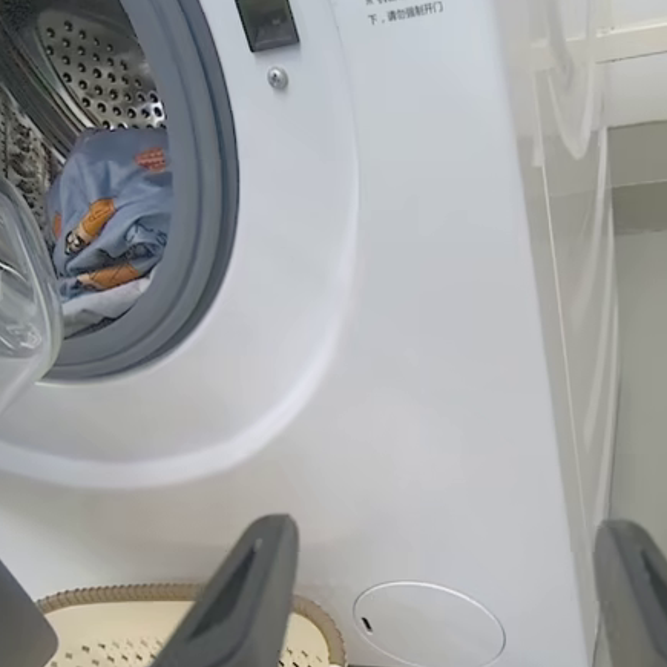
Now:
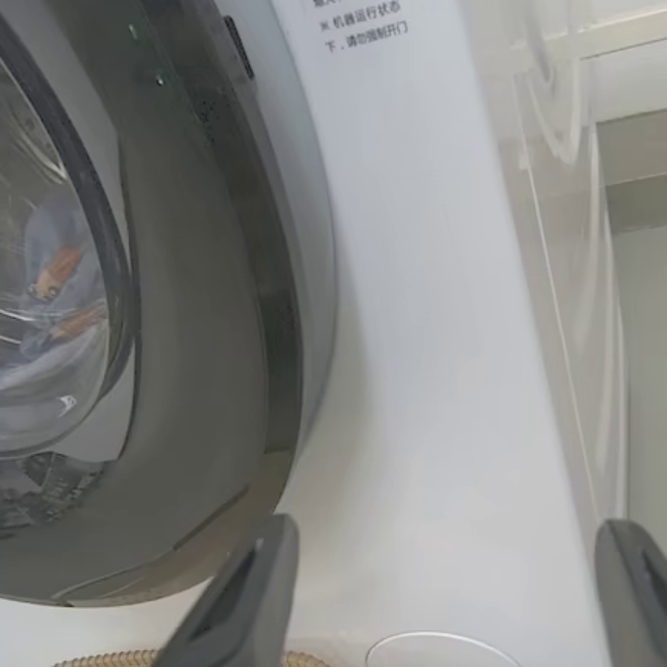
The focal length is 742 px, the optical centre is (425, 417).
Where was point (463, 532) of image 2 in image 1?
[455, 488]
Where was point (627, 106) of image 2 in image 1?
[639, 113]
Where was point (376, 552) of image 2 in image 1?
[372, 503]
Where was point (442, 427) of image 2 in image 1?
[443, 384]
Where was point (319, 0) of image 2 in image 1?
out of view
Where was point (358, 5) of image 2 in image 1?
out of view
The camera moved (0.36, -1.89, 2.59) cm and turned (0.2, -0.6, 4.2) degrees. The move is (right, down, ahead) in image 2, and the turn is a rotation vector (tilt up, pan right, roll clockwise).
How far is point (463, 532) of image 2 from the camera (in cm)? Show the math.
Match in image 1: (455, 488)
Lens distortion: small
With the camera's turn undone = (455, 488) rotated by (-0.2, 0.6, -4.2) degrees = (468, 488)
Shift in y = 488 - 532 = -44 px
Pixels from centre = 488 - 417 = 71 px
Depth = (focal length * move down - pixels from centre * move ahead) / shift = (742 * (-1.89) - 71 * 2.59) / (-44) = (-1402.38 - 183.89) / (-44) = -1586.27 / (-44) = 36.1 cm
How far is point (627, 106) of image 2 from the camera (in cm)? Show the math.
Match in image 1: (639, 113)
Lens distortion: small
With the camera's turn undone = (639, 113) rotated by (-0.2, 0.6, -4.2) degrees = (624, 100)
Shift in y = 100 - 106 = -6 px, too small to triangulate
Depth: about 97.6 cm
